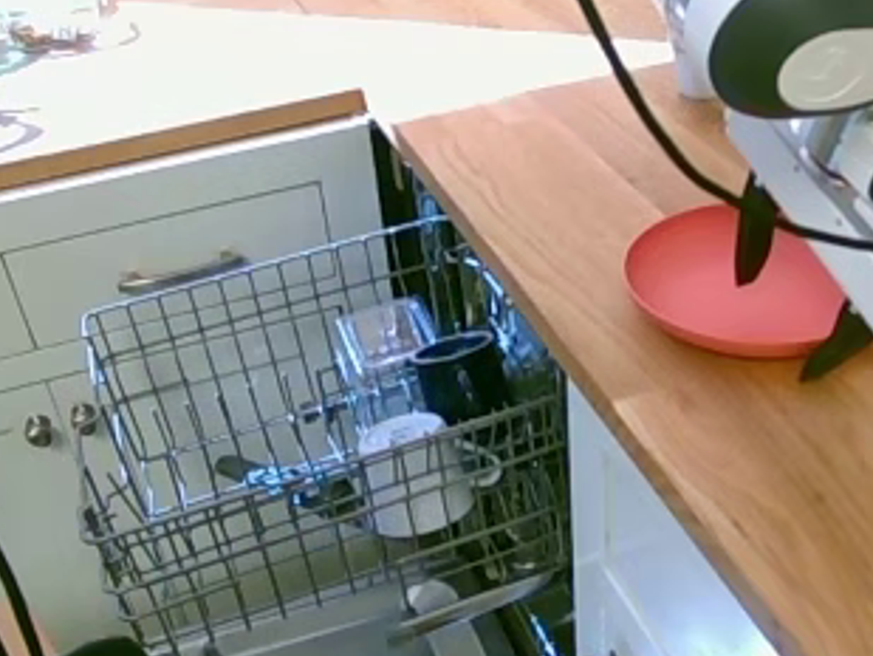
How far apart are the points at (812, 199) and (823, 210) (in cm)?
1.1
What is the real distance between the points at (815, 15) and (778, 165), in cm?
21.5
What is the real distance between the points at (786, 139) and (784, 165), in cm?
1.6
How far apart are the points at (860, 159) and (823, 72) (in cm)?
9.6
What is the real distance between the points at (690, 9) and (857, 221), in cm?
18.5
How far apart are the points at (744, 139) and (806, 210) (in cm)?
7.2
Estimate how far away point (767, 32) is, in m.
0.458
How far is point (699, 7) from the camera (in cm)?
47.8
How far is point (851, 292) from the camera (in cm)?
62.3
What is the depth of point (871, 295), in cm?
60.5
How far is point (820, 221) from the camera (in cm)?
63.3
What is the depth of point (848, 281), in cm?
62.1
